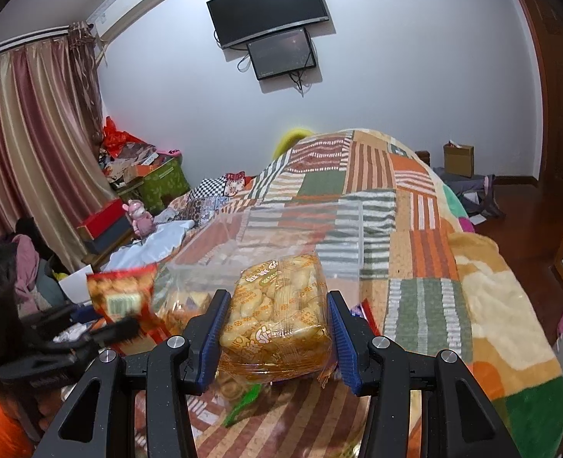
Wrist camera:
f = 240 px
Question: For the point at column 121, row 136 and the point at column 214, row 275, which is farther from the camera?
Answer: The point at column 121, row 136.

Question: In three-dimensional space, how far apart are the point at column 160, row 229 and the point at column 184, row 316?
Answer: About 0.961m.

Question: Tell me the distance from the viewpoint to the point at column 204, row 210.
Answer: About 1.116m.

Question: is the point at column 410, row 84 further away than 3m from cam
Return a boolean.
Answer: False

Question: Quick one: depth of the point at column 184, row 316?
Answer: About 0.220m.

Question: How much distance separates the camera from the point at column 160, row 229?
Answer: About 1.045m.

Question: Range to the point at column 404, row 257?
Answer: About 0.306m.

